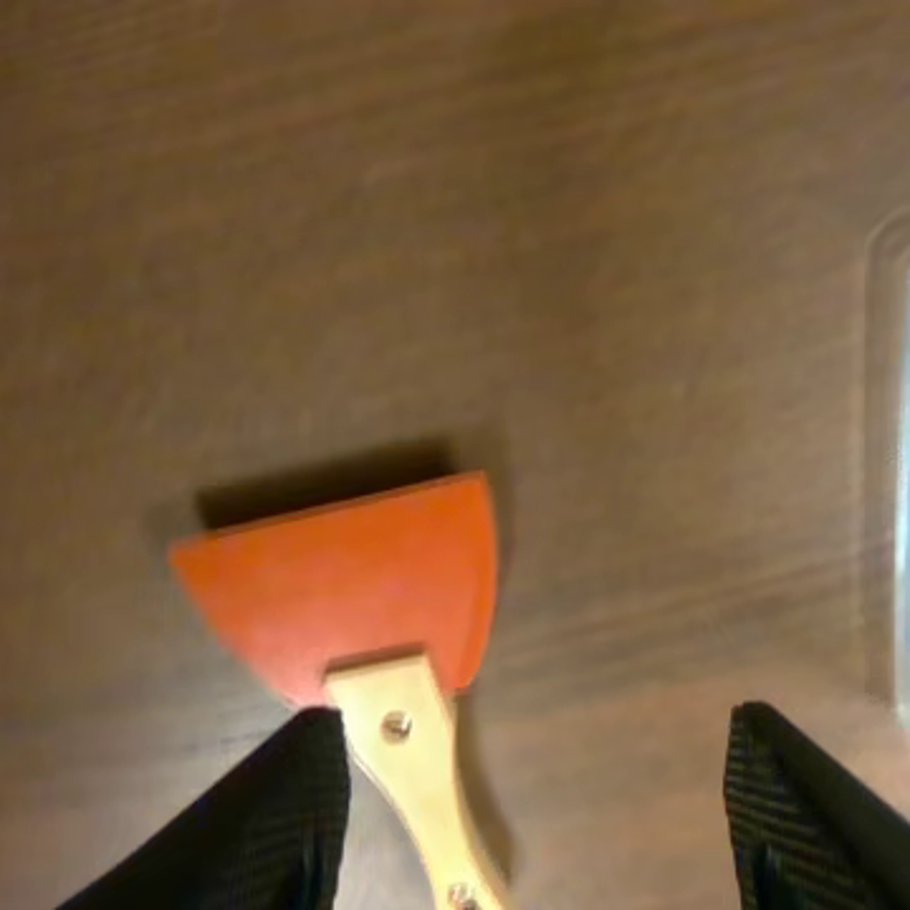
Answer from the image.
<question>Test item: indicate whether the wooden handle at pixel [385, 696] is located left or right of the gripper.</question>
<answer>Left.</answer>
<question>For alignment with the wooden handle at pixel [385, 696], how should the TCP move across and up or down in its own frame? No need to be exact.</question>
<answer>Left 5 centimetres, down 11 centimetres.</answer>
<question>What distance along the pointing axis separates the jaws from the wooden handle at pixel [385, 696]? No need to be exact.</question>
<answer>Approximately 13 centimetres.</answer>
